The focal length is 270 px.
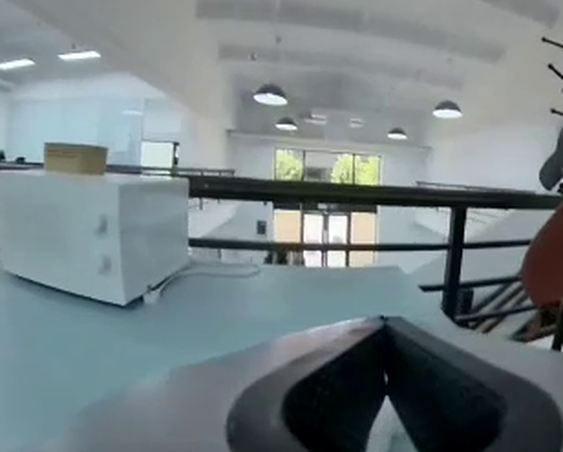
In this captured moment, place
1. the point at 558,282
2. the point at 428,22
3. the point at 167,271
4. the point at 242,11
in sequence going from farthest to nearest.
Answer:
1. the point at 242,11
2. the point at 428,22
3. the point at 167,271
4. the point at 558,282

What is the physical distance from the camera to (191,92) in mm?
5081

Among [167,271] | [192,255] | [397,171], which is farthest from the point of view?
[397,171]

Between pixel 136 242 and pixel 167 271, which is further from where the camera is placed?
pixel 167 271

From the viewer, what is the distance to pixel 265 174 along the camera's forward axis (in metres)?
6.779

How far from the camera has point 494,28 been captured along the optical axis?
9.031 ft

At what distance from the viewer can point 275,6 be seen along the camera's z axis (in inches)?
147.40

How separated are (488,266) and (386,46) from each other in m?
4.162

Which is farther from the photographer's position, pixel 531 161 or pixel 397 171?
pixel 397 171

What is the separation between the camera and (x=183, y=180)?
78.3 cm

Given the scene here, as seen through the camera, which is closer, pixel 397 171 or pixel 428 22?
pixel 428 22

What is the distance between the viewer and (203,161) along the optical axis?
20.241 ft

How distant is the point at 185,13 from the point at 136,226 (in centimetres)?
493.1

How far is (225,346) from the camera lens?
0.496m

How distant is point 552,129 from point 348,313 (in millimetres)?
5192

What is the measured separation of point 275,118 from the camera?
250.74 inches

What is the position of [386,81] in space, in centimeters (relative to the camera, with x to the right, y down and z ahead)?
(205.5, -304.3, 497.4)

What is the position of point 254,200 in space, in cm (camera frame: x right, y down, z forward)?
(-9.3, -8.8, 99.9)

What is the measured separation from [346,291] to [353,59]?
210.27 inches

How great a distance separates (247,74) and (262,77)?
0.336 m

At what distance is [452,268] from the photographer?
99.7cm

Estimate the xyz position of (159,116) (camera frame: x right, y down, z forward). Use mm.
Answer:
(-2565, -2092, 5516)

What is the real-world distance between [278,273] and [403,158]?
6.261 meters
